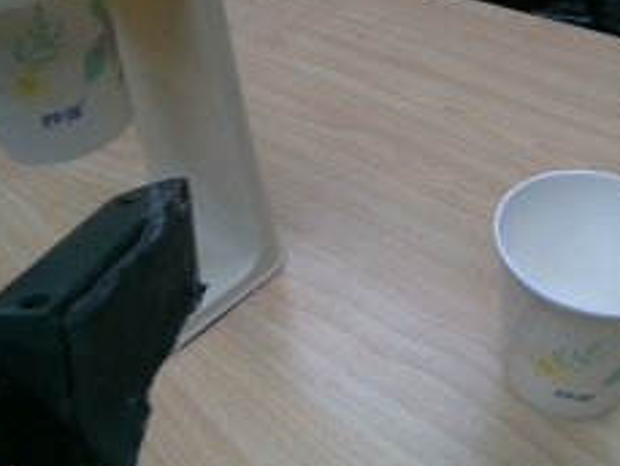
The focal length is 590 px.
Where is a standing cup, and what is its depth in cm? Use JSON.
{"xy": [588, 288], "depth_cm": 25.7}
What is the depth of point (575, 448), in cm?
23.2
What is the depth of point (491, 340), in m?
0.274
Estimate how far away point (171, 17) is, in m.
0.234
